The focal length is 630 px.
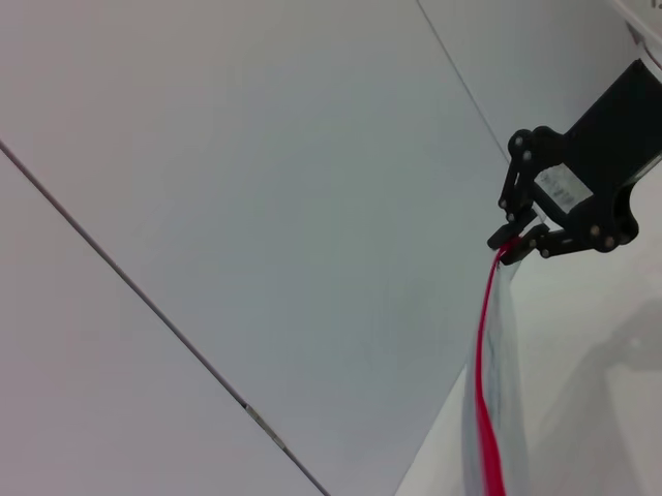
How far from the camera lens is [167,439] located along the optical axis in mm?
398

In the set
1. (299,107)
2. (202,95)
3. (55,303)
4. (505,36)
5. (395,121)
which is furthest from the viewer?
(505,36)

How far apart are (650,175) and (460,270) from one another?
229 mm

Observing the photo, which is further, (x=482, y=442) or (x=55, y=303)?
(x=482, y=442)

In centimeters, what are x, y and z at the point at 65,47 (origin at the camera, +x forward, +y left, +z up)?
(37.6, 15.2, 12.1)

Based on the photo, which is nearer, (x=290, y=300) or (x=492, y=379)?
(x=290, y=300)

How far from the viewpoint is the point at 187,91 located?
16.88 inches

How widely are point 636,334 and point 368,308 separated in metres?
0.21

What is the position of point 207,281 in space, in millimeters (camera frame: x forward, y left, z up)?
(427, 79, -21)

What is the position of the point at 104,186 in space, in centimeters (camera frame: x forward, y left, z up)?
(38.8, 13.4, 3.9)

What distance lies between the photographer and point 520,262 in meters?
0.67

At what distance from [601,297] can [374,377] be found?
0.21m

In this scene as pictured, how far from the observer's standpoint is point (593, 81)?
804 mm

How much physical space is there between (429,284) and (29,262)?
336 millimetres

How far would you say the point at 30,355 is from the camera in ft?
1.18

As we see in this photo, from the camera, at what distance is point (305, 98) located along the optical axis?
0.50 m

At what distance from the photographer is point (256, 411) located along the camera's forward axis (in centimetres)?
44.2

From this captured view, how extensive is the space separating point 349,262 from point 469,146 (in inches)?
8.22

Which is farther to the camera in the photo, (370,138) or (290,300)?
(370,138)

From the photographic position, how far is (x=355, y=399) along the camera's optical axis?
0.50 m

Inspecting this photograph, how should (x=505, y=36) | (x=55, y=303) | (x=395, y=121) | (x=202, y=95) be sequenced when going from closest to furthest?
(x=55, y=303)
(x=202, y=95)
(x=395, y=121)
(x=505, y=36)

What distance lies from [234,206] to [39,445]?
192mm

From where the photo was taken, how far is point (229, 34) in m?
0.45
